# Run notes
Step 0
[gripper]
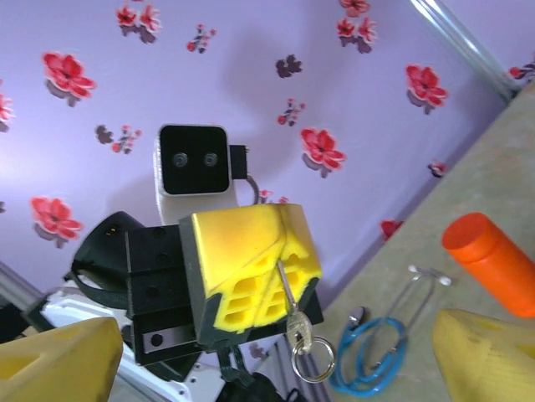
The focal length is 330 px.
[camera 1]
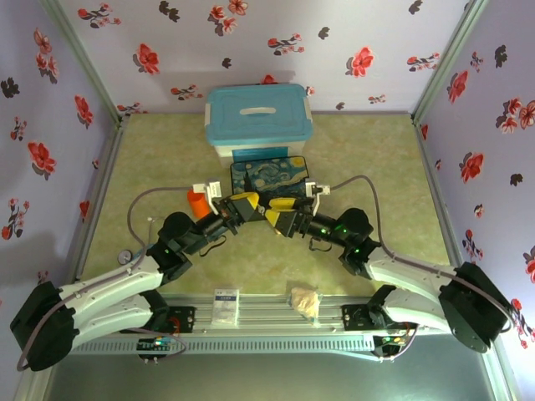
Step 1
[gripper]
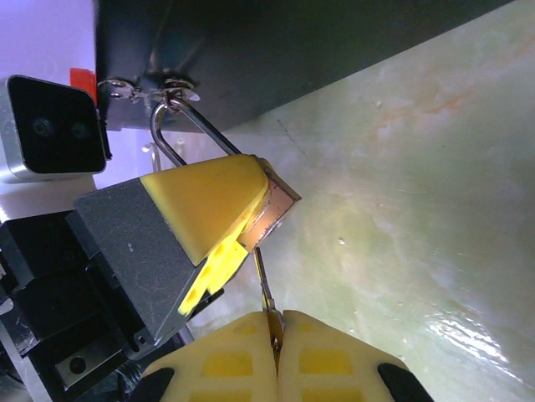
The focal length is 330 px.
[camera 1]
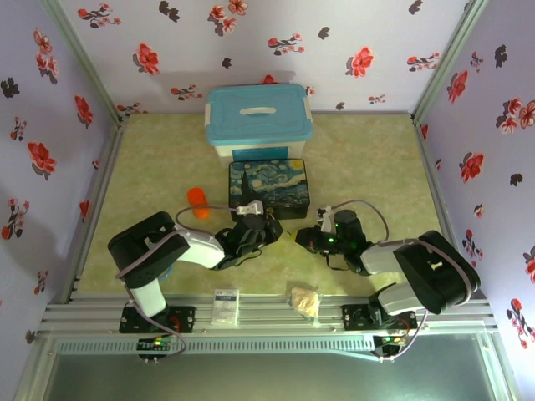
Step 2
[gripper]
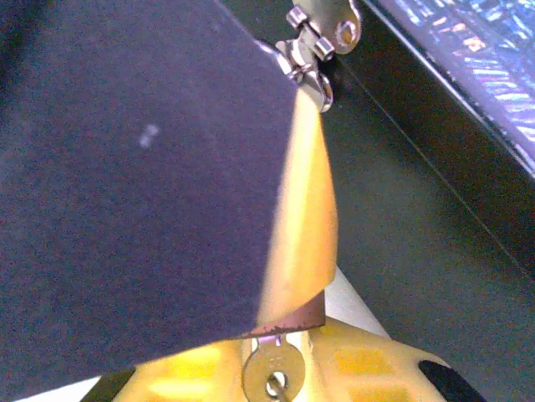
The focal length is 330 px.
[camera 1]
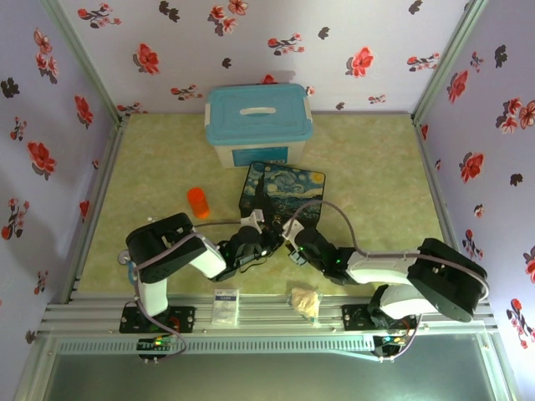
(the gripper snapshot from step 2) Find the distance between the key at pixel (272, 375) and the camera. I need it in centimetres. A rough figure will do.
6 centimeters
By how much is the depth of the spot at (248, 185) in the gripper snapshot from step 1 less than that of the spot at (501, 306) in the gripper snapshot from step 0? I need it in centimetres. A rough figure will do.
24 centimeters
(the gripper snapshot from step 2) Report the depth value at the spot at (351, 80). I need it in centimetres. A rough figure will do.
9 centimeters
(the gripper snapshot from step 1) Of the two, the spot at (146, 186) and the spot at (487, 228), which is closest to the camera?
the spot at (487, 228)
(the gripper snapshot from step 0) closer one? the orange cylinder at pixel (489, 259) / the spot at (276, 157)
the orange cylinder at pixel (489, 259)
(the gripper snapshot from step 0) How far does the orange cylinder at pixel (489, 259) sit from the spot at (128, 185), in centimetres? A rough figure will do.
65 centimeters
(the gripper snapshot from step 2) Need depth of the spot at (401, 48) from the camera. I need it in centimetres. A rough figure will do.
7 centimeters
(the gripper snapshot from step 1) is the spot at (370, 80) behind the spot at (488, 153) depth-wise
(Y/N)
Y
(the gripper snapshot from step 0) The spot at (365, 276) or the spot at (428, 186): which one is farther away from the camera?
the spot at (428, 186)
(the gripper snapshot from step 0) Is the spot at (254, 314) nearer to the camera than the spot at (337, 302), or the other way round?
the spot at (254, 314)
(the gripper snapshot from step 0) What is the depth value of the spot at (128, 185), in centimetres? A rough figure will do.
69 centimeters
